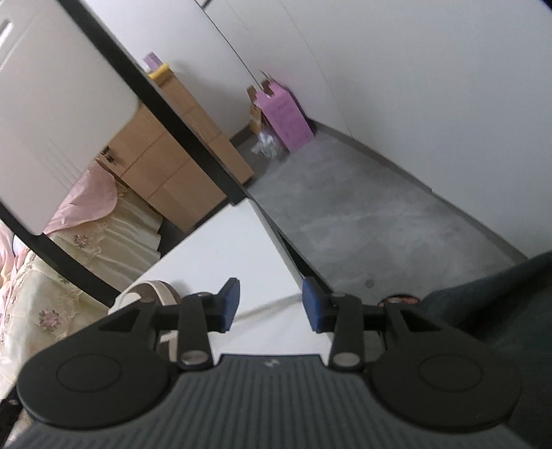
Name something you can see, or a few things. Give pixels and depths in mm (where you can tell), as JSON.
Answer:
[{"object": "floral cover", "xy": [41, 311]}, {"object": "seat", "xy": [234, 249], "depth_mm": 303}, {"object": "pink box", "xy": [286, 117], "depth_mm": 990}]

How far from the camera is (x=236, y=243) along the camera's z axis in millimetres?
308

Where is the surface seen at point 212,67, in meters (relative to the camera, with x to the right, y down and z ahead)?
(-0.299, -0.796, 1.123)

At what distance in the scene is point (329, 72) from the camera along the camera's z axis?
60.1 cm

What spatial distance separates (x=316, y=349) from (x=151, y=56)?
1.235 metres

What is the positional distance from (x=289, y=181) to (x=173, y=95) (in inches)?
21.66

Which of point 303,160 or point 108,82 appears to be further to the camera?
point 303,160

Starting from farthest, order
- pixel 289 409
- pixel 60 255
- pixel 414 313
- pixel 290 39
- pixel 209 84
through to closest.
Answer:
pixel 209 84 > pixel 290 39 > pixel 60 255 > pixel 414 313 > pixel 289 409

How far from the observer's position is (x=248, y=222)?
1.049ft

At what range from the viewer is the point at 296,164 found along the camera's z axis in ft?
3.447

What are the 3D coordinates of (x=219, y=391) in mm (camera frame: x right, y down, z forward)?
(-11, 36, 45)

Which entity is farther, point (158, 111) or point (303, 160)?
point (303, 160)

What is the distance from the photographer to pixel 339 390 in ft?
0.149

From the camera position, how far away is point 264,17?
0.606 meters

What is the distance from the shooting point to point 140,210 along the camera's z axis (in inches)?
41.05

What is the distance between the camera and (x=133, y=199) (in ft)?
3.472

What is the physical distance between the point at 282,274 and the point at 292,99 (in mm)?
901

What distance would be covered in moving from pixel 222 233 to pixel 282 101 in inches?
31.06
